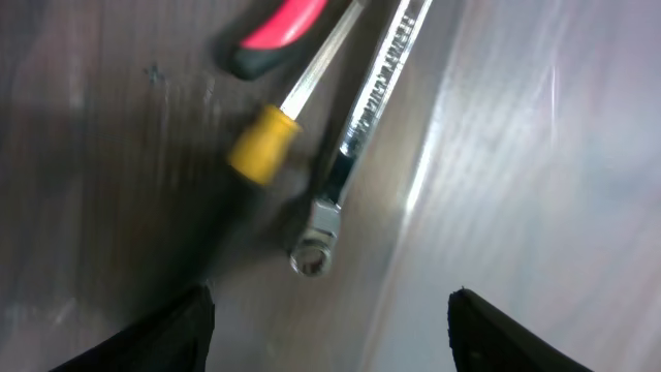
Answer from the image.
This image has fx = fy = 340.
Comparing the point at (36, 25) and the point at (523, 346), the more distant object is the point at (36, 25).
The estimated depth of the point at (67, 45) from the camera is 3.9 inches.
The scene depth at the point at (635, 313) is 7.6 inches.
The point at (418, 58) has a depth from the camera of 4.8 inches.
Measured from the camera, the point at (135, 140) is 4.4 inches away.
